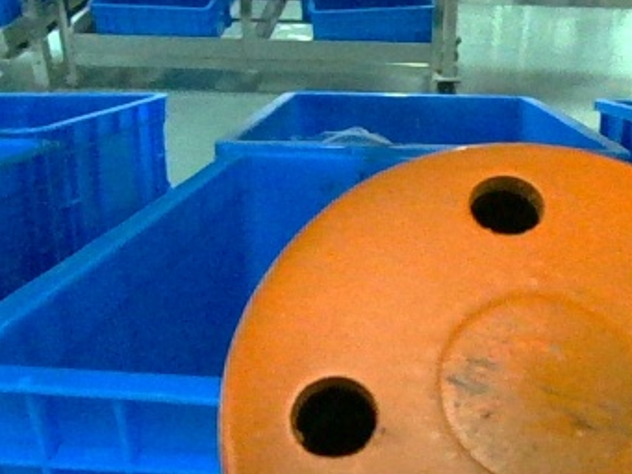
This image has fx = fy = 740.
The deep blue container located at 80,404 is at a depth of 0.221 m.
The distance between the lens and the orange cap located at 542,460 is 0.070 m.
Out of pixel 147,295 and pixel 6,276, the one further from the camera is pixel 6,276.
The distance from the camera to pixel 88,199 is 0.822 m.
Comparing pixel 334,163 with pixel 134,415, the nearer to the camera is pixel 134,415.
